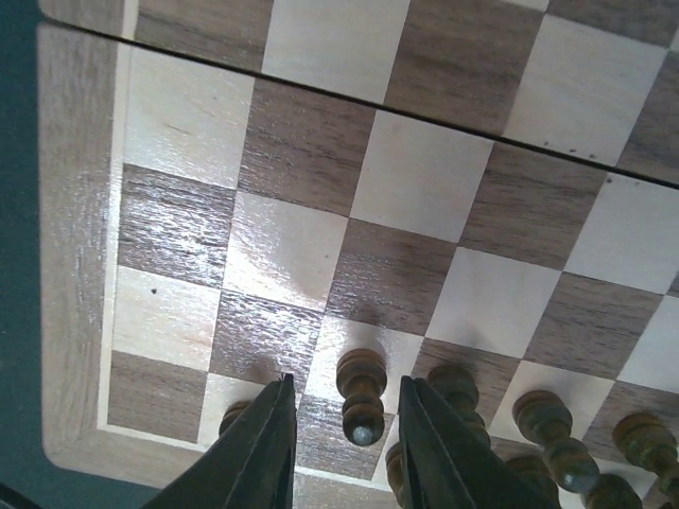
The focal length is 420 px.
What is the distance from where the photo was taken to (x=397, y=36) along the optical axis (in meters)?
0.097

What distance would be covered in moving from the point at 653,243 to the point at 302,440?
0.120 meters

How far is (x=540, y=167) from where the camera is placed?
105 millimetres

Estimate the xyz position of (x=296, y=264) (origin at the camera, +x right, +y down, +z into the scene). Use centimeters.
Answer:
(-1.1, 0.2, 11.7)

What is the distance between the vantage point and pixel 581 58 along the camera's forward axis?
0.097 m

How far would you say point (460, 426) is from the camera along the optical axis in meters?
0.067

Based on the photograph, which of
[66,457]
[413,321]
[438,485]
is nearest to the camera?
[438,485]

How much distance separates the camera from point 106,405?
0.136m

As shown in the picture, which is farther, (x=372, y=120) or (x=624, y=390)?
(x=624, y=390)

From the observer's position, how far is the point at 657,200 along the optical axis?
0.107 m

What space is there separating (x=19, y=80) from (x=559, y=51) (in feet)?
0.496

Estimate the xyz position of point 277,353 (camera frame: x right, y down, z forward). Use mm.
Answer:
(-18, 30, 127)

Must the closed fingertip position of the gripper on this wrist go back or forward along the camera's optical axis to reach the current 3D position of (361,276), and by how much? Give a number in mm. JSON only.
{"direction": "forward", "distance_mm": 22}

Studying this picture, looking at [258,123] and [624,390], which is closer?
[258,123]

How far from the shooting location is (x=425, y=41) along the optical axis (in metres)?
0.097

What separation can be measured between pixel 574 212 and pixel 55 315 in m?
0.152

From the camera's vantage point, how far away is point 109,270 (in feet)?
0.393

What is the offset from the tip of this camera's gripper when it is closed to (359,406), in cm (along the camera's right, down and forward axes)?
(0.3, 0.6, 1.1)

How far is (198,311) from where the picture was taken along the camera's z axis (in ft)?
0.403

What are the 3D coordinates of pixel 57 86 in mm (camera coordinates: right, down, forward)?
(-70, -43, 103)

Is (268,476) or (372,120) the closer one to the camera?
(268,476)

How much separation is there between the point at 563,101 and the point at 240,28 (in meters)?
0.080

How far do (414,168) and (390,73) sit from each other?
0.077 feet

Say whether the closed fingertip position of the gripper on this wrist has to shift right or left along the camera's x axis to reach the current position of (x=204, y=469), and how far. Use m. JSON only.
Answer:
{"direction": "left", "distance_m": 0.021}

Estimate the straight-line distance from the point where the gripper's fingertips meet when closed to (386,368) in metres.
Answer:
0.034

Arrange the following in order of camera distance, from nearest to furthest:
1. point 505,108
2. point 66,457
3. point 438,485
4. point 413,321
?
1. point 438,485
2. point 505,108
3. point 413,321
4. point 66,457

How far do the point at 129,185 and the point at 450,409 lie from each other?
0.096 meters
